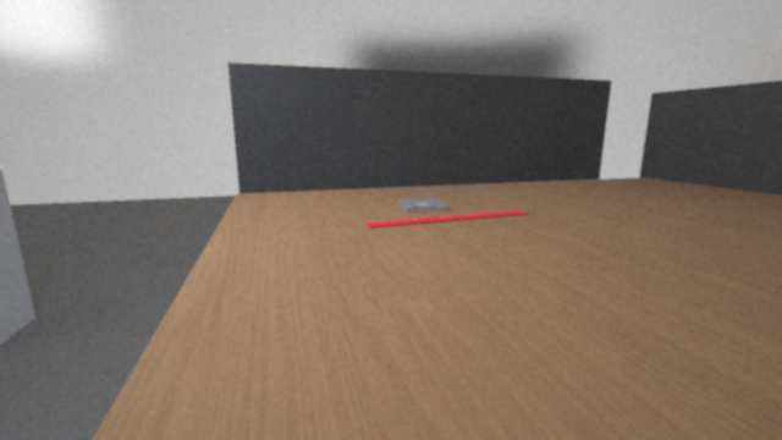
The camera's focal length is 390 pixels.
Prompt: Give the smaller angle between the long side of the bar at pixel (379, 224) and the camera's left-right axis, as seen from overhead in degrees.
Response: 20

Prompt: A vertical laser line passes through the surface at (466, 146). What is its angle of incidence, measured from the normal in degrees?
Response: 90

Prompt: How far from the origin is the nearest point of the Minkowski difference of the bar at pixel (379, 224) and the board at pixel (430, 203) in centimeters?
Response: 4.1

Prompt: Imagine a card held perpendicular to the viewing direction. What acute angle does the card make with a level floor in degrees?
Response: 77

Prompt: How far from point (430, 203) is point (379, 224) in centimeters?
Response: 14.2

